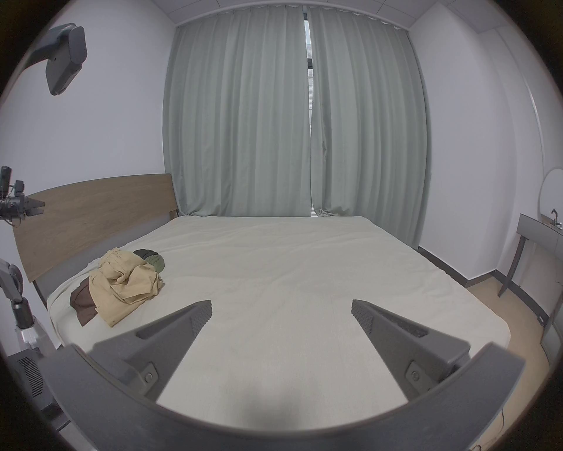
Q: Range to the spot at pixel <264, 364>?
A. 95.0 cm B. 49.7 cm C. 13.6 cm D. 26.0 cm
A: D. 26.0 cm
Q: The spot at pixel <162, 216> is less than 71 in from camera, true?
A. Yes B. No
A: A. Yes
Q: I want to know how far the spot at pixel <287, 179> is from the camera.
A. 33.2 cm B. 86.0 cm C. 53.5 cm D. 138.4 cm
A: D. 138.4 cm
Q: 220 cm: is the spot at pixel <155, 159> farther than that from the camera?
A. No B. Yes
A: A. No
